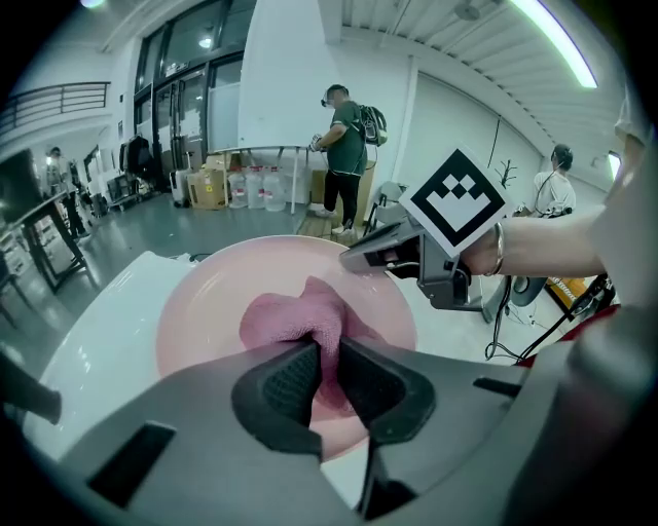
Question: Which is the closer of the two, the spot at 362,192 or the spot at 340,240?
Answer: the spot at 340,240

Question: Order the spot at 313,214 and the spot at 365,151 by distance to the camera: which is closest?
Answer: the spot at 365,151

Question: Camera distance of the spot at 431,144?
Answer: around 1.88 metres

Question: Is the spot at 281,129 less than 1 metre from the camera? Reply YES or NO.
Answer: NO

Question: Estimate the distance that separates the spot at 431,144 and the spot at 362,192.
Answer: around 1.43 metres

